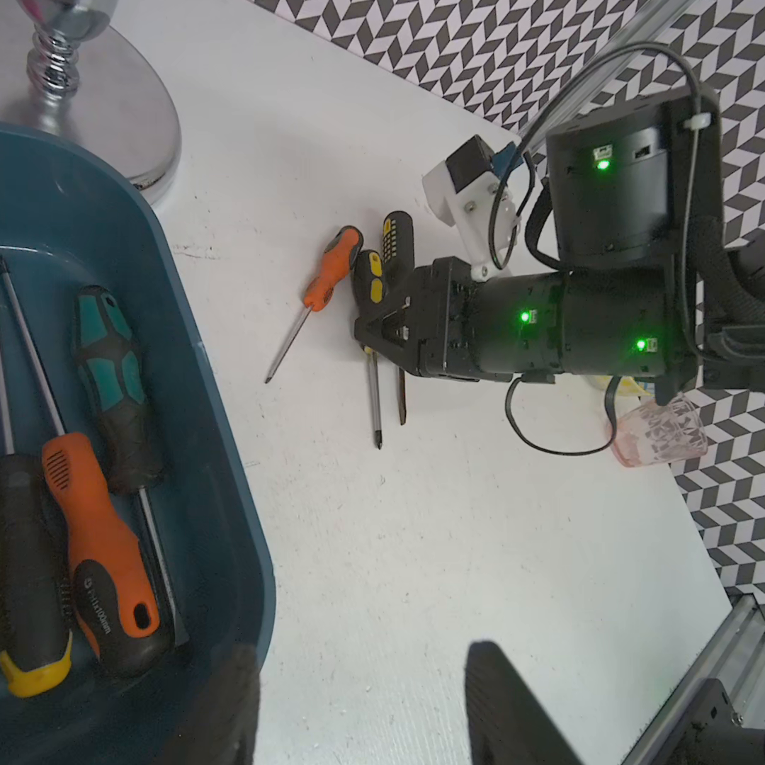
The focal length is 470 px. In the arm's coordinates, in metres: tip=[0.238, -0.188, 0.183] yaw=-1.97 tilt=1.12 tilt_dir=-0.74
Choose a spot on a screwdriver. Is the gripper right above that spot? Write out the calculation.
Screwdriver: at (339, 253)
Spot straight below the gripper: (142, 671)
Offset right in the image ≈ 0.097 m
Offset up in the image ≈ 0.272 m
Image right, in the arm's axes = (cos(yaw), sin(yaw)) = (cos(-1.97), sin(-1.97)) = (-0.389, -0.921)
Image up, in the arm's axes = (-sin(yaw), cos(yaw)) = (0.921, -0.389)
Move = offset right × image right + offset up × image up = 0.097 × (-0.389, -0.921) + 0.272 × (0.921, -0.389) = (0.213, -0.195) m
Goal = tip + move = (0.238, -0.188) + (0.213, -0.195) = (0.451, -0.383) m
Length of the move = √(0.213² + (-0.195)²) = 0.289 m
Lined up (within 0.02 m)? 0.289 ≥ 0.02, so no
